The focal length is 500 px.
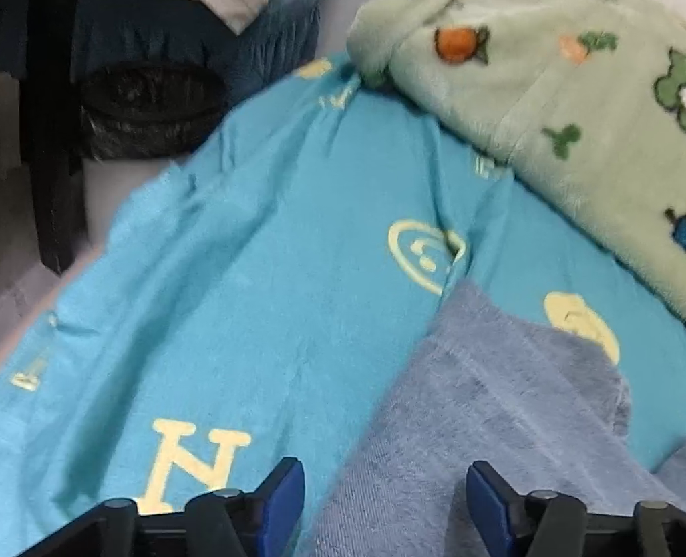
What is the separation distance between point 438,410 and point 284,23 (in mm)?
734

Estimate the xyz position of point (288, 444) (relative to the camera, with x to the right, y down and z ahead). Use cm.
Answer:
(-2.3, 6.6, 19.2)

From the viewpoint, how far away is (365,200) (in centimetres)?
34.0

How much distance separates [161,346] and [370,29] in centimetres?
37.0

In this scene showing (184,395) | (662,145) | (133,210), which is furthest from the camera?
(662,145)

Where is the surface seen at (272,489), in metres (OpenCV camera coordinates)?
(-0.017, 0.049, 0.109)

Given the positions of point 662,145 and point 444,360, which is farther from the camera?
point 662,145

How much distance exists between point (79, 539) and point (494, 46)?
1.634ft

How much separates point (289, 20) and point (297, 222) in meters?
0.604

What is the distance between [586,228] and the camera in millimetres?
414

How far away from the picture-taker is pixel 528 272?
0.346m

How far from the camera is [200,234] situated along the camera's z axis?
9.85 inches

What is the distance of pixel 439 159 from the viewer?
15.81 inches

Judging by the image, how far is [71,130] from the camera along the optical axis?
0.566m

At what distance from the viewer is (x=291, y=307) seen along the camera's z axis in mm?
246

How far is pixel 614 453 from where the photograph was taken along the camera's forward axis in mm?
176

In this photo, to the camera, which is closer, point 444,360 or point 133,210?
point 444,360

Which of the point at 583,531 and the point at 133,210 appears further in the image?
the point at 133,210

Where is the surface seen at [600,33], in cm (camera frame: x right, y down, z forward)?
(27.1, -28.3, 44.8)

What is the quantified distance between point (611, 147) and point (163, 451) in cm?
44.2

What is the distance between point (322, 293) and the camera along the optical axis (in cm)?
26.0

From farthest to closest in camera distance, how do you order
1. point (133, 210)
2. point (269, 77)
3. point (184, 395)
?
point (269, 77) → point (133, 210) → point (184, 395)

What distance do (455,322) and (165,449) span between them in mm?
133
